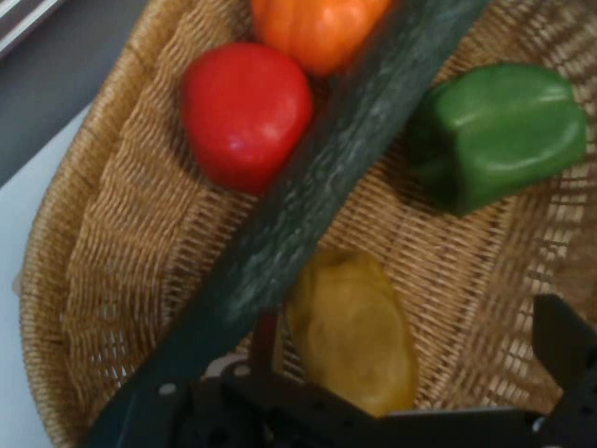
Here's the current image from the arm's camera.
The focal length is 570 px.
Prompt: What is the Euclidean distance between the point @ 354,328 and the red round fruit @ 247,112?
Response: 117 millimeters

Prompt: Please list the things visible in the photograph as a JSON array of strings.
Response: ["woven basket", "red round item", "orange ribbed item", "long dark green cucumber", "bell pepper", "yellowish-brown item", "black gripper"]

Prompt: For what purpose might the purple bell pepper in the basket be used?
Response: The bell pepper in the basket is green rather than purple, and it might be used in cooking.

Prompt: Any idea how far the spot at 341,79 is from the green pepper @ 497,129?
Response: 80 millimeters

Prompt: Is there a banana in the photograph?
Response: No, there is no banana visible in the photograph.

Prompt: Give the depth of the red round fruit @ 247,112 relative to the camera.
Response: 283 millimeters

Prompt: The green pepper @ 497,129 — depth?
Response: 280 millimeters

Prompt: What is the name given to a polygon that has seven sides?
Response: A heptagon.

